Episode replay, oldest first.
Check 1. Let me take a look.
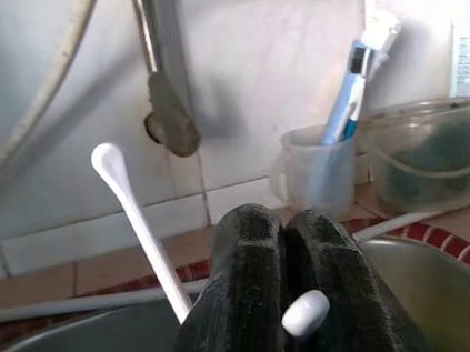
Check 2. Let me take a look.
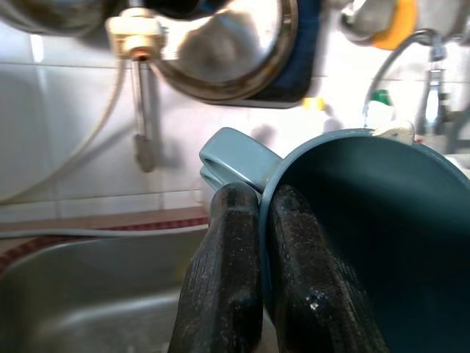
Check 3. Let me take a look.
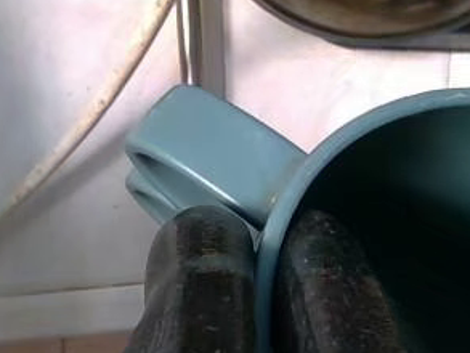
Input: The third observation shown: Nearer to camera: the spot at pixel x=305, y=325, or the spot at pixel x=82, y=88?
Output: The spot at pixel x=305, y=325.
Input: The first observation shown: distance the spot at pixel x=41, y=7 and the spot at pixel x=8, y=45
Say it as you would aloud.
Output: Four centimetres.
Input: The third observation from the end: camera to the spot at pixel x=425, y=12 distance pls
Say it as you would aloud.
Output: Forty-seven centimetres.
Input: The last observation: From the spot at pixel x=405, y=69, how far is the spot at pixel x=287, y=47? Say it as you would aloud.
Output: Ten centimetres.
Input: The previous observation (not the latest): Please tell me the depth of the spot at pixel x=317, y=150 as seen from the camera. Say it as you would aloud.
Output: Nine centimetres.
